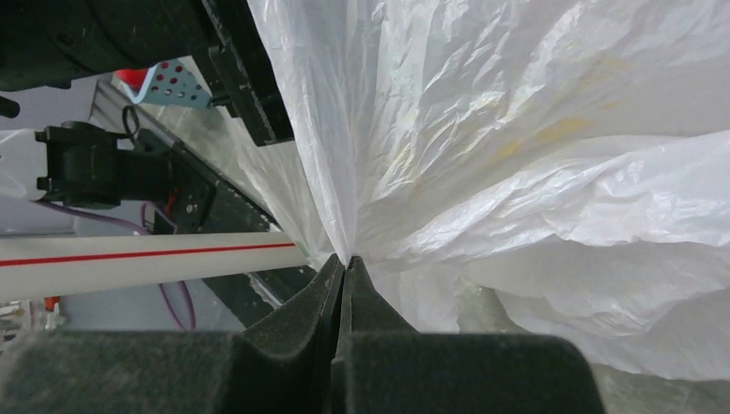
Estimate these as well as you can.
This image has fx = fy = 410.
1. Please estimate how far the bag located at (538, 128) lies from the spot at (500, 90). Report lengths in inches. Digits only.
1.2
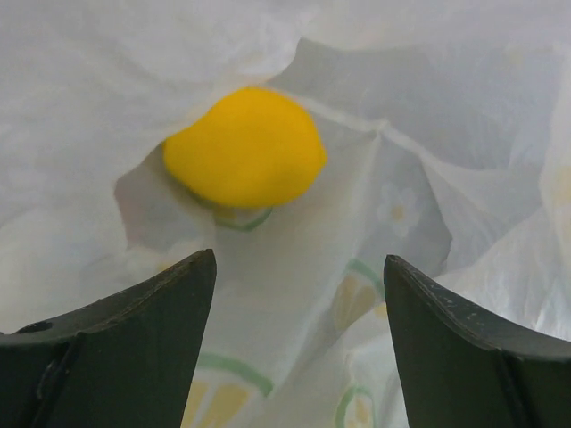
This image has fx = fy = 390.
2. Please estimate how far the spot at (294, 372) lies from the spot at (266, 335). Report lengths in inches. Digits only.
1.2
